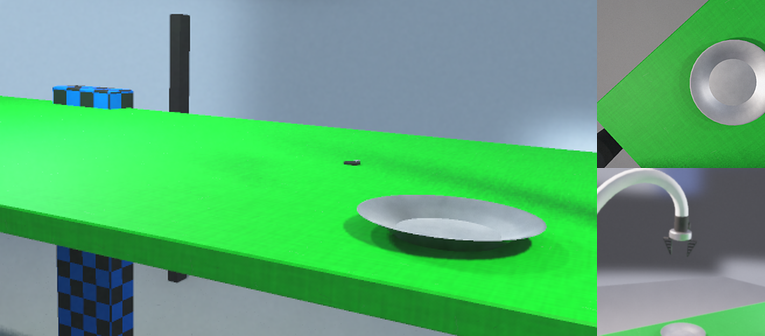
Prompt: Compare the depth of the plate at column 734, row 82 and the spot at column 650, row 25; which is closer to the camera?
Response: the plate at column 734, row 82

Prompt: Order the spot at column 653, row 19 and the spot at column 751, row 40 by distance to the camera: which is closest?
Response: the spot at column 751, row 40

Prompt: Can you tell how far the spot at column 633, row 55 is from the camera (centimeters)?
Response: 132.1 cm

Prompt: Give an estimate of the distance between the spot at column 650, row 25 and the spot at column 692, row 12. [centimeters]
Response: 26.5 cm

